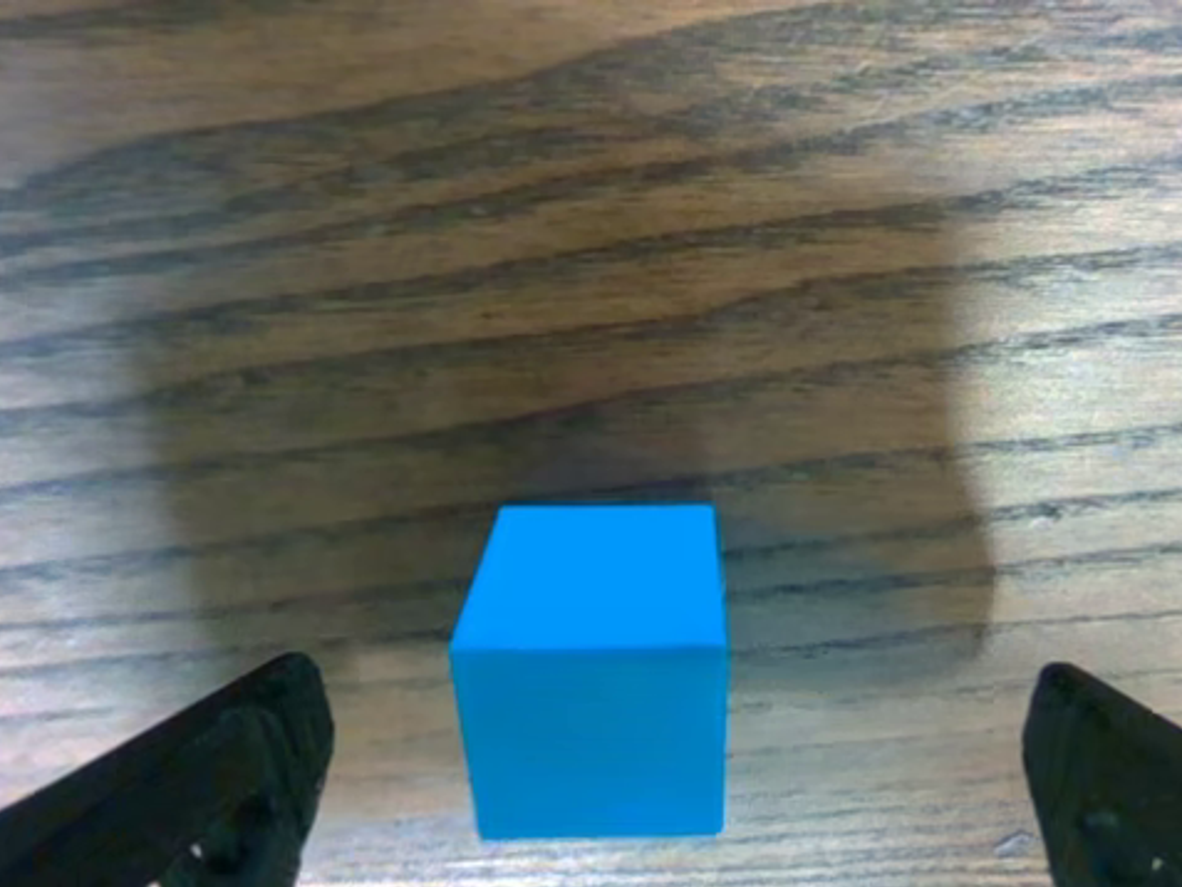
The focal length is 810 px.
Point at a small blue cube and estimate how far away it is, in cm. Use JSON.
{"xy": [591, 630], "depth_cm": 7.7}
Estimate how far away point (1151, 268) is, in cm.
8.6
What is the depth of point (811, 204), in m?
0.083
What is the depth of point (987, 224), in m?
0.084
